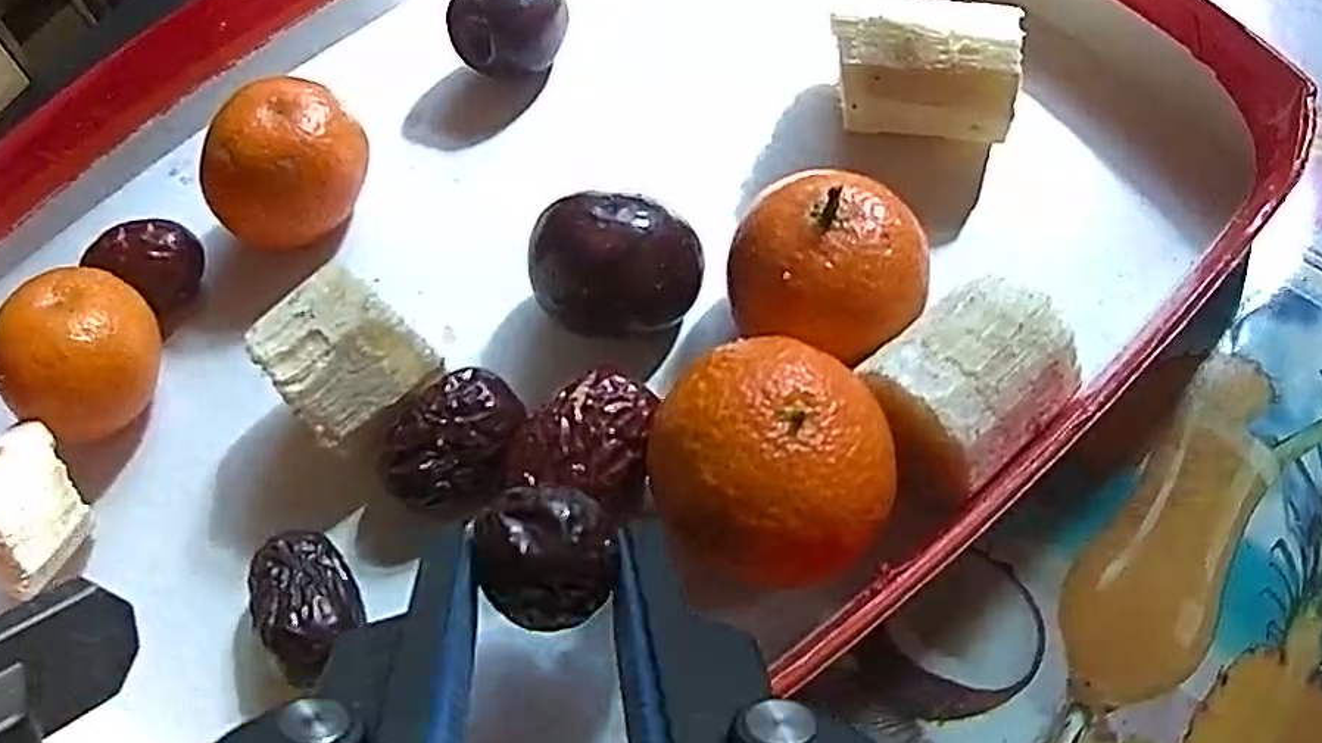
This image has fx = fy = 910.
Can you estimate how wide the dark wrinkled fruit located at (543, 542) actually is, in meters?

0.017 meters

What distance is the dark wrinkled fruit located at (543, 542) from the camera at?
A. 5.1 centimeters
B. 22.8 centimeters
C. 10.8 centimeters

C

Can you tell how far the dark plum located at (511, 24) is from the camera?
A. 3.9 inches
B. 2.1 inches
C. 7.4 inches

C

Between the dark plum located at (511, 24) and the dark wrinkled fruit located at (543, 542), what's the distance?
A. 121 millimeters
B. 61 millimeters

A

